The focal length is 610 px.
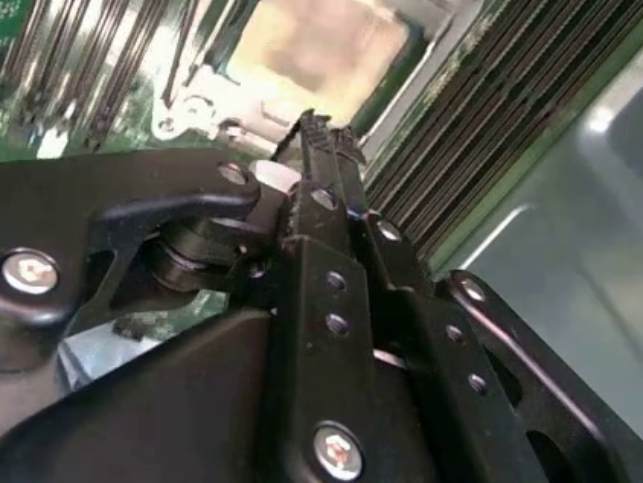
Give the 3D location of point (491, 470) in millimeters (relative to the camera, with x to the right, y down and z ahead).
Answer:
(19, 26, 73)

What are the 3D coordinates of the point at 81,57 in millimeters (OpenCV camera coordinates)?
(-71, -55, 171)

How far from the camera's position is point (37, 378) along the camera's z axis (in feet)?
0.23

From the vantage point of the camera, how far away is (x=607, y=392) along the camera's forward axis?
0.17 meters

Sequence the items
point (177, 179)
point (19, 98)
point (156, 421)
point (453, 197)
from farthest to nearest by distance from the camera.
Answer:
point (453, 197) → point (19, 98) → point (177, 179) → point (156, 421)

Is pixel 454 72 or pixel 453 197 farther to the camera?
pixel 453 197

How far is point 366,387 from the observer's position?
0.08 metres

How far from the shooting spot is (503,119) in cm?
20.1

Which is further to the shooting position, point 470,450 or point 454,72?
point 454,72

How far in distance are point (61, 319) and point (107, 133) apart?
0.444 feet

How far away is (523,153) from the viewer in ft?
0.69

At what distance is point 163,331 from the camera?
0.25 meters

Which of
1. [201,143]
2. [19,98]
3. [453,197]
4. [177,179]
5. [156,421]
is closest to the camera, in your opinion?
[156,421]

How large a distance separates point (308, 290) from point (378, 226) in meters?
0.04

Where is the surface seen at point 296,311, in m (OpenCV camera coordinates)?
(-0.003, 0.009, 0.083)

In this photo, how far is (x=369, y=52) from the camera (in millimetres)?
176

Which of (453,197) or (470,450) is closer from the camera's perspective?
(470,450)

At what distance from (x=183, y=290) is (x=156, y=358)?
0.117 ft

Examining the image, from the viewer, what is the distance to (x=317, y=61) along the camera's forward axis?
175mm

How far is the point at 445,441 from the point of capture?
0.260 feet

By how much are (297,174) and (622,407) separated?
100 millimetres

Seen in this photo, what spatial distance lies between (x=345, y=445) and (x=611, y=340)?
0.13 meters

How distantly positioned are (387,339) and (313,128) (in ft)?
0.24
